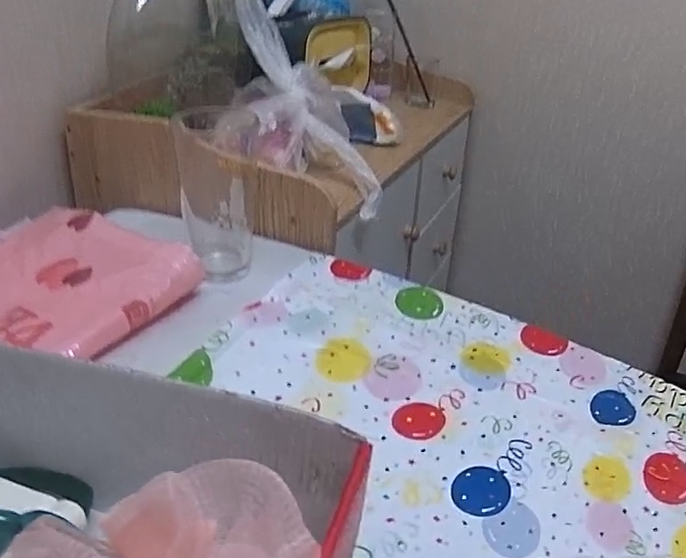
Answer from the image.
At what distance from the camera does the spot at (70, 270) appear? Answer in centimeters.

Somewhere near 57.6 centimeters.

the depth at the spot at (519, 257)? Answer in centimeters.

About 126.2 centimeters from the camera.

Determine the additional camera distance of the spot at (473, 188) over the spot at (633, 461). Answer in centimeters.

Around 79.0 centimeters, I think.

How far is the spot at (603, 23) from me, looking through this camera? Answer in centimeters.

About 101.3 centimeters from the camera.

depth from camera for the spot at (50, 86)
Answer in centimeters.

I'd say 72.9 centimeters.

